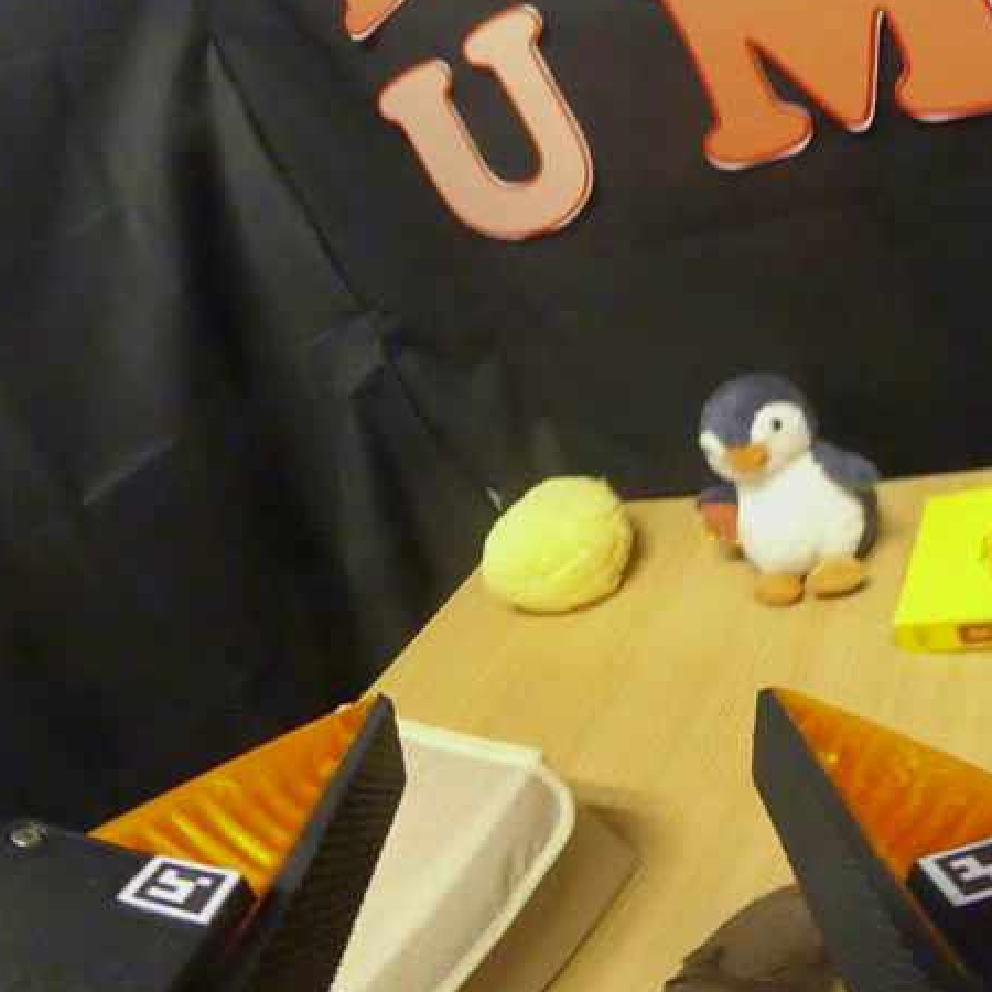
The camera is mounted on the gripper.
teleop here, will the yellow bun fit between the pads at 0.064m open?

No.

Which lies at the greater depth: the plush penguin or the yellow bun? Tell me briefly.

the yellow bun

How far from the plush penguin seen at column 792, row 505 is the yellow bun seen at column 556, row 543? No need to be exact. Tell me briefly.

Just about 0.25m.

